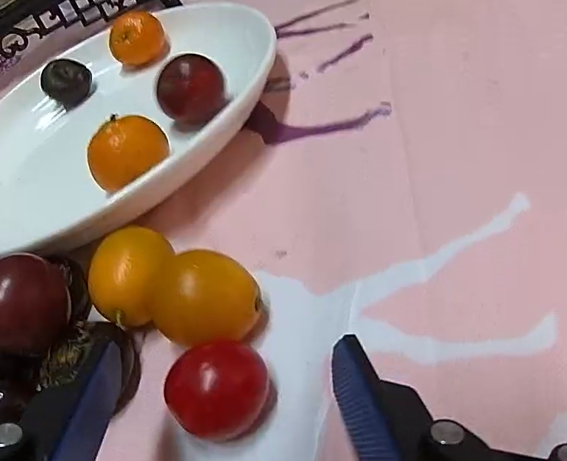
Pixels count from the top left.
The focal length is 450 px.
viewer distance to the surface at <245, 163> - 224 millimeters
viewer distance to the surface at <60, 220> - 228 millimeters
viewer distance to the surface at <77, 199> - 236 millimeters
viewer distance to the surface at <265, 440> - 132 millimeters
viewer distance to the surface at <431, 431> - 78 millimeters
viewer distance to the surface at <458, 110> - 203 millimeters
